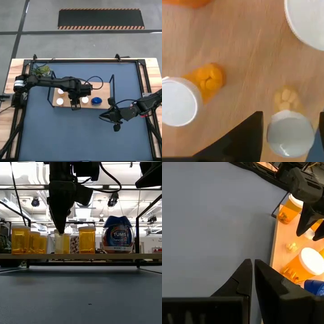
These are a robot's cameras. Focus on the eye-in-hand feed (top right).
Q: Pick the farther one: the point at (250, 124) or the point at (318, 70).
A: It's the point at (318, 70).
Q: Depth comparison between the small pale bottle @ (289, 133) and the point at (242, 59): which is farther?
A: The point at (242, 59) is the more distant one.
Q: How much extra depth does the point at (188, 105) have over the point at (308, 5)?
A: Approximately 2.1cm.
